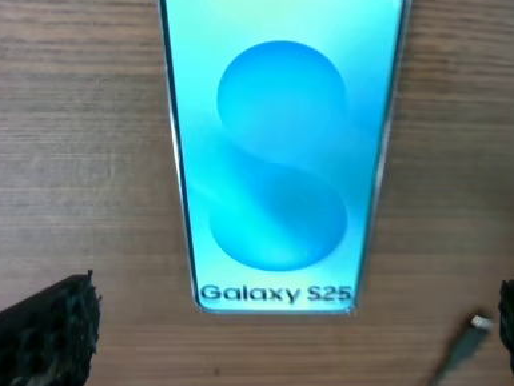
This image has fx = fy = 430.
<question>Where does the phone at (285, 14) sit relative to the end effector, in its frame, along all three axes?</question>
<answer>Go 0.2 inches left, 2.0 inches up and 2.3 inches forward.</answer>
